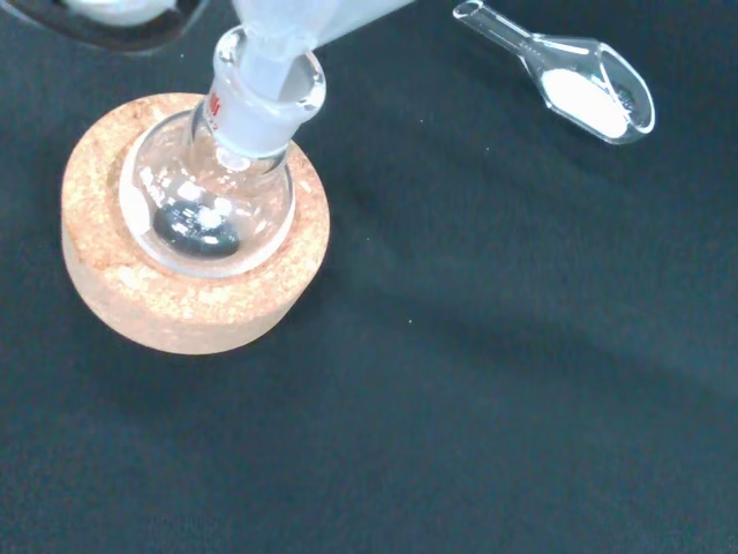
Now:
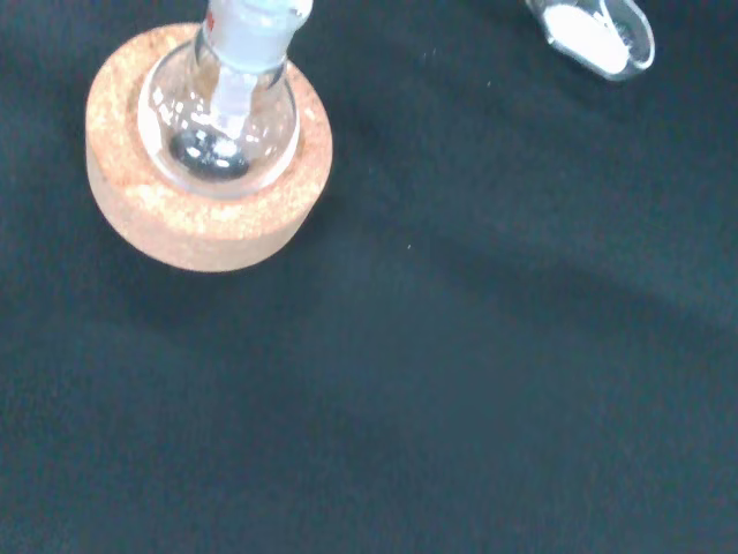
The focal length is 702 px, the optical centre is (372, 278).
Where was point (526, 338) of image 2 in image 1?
[535, 419]
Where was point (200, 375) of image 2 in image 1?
[183, 472]
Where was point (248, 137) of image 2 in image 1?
[239, 211]
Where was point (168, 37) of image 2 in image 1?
[154, 107]
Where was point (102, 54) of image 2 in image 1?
[81, 126]
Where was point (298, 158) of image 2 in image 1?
[293, 233]
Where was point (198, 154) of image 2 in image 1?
[185, 230]
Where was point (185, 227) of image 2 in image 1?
[169, 312]
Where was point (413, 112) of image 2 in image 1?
[411, 178]
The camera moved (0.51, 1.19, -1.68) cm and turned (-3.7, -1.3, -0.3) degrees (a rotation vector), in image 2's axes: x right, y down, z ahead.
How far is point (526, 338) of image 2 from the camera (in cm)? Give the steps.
Same point in image 1: (535, 419)
Lens distortion: small
Corrected for the turn = (535, 419) rotated by (3.7, 1.3, 0.3) degrees = (549, 374)
Disparity in y = 374 - 338 = 36 px
Pixels from centre = 374 - 278 = 96 px
Depth = (focal length * move down - pixels from centre * move ahead) / disparity = (702 * 1.19 - 96 * (-1.68)) / 36 = (835.38 - (-161.28)) / 36 = 996.66 / 36 = 27.7 cm
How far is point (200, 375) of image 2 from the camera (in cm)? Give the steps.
Same point in image 1: (183, 472)
Lens distortion: small
Corrected for the turn = (183, 472) rotated by (3.7, 1.3, 0.3) degrees = (202, 422)
Disparity in y = 422 - 375 = 47 px
Pixels from centre = 422 - 278 = 144 px
Depth = (focal length * move down - pixels from centre * move ahead) / disparity = (702 * 1.19 - 144 * (-1.68)) / 47 = (835.38 - (-241.92)) / 47 = 1077.3 / 47 = 22.9 cm
